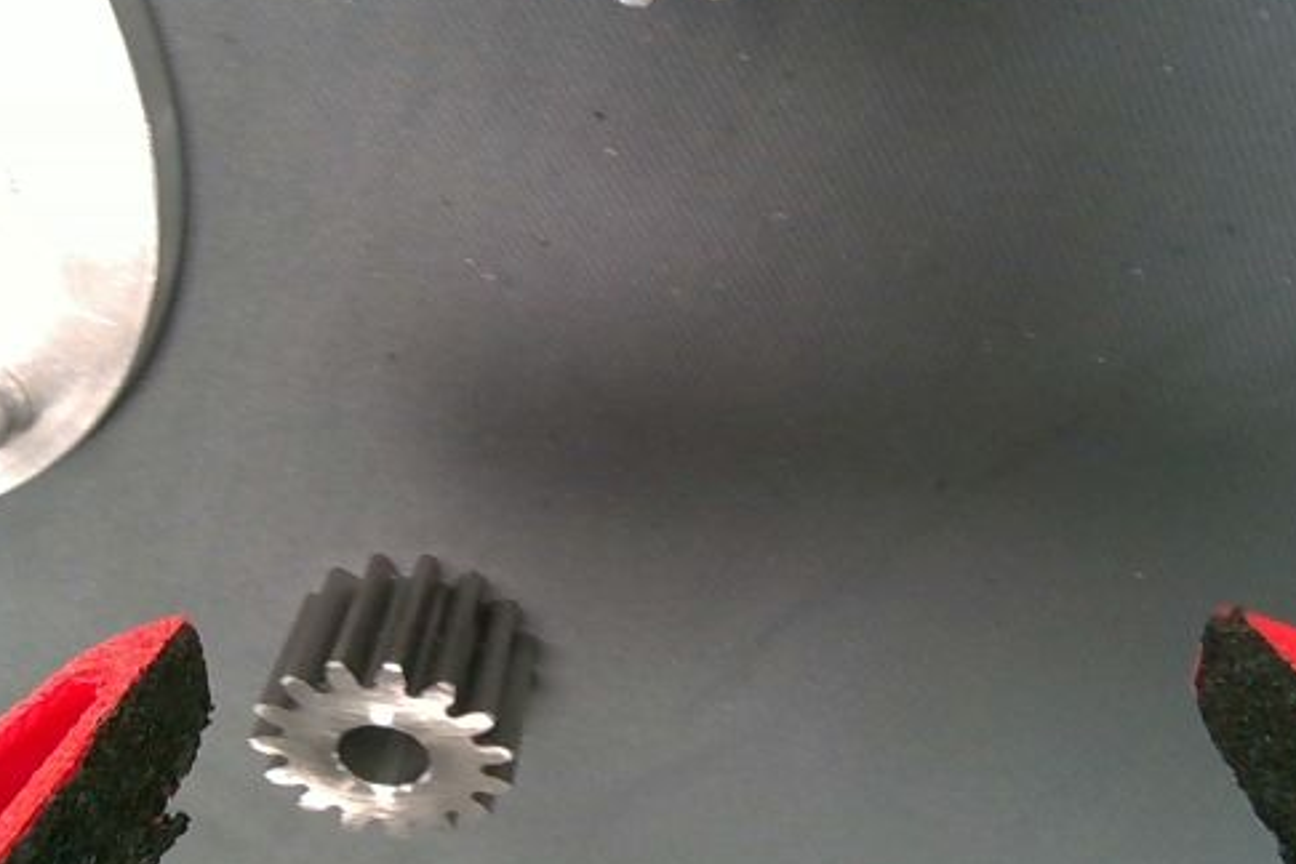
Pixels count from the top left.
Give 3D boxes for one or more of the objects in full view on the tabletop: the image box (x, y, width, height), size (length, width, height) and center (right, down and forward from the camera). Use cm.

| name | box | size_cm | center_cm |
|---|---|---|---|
| small metal gear | [248, 557, 288, 278] | [3.9, 3.8, 2.4] | [-4.1, 4.2, 16.9] |

